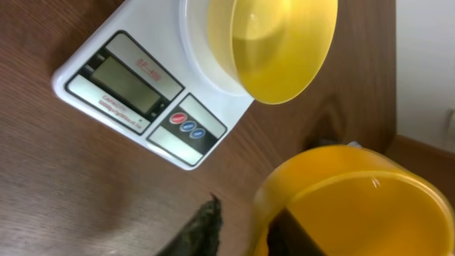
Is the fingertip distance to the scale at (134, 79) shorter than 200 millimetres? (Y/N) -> Y.
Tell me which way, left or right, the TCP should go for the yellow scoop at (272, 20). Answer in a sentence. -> The yellow scoop at (272, 20) is positioned to the gripper's right.
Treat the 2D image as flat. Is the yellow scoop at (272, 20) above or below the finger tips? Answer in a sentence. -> In the 2D image, the yellow scoop at (272, 20) is above the finger tips.
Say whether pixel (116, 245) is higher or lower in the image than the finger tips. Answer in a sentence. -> Pixel (116, 245) is lower in the image.
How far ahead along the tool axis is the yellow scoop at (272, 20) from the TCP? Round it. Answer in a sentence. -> Along where the gripper points, the separation between its tips and the yellow scoop at (272, 20) is 0.18 metres.
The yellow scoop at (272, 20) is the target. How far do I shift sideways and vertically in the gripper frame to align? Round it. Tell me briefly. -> Shift 0.02 metres to the right and 0.06 metres up.
